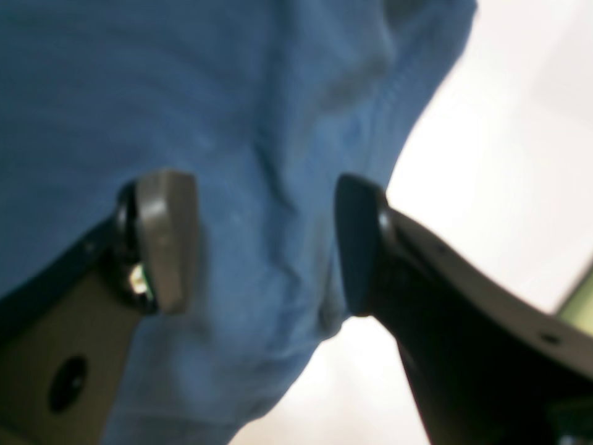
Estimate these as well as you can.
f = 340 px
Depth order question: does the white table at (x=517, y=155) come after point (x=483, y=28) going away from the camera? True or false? true
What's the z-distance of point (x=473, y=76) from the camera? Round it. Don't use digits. eight inches
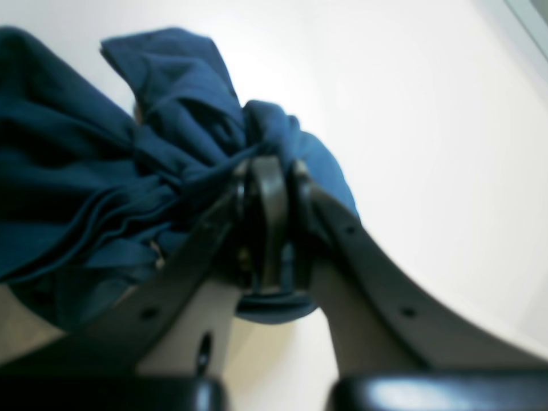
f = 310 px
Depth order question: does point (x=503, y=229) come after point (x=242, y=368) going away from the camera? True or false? true
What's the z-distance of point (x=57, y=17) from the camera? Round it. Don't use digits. eight inches
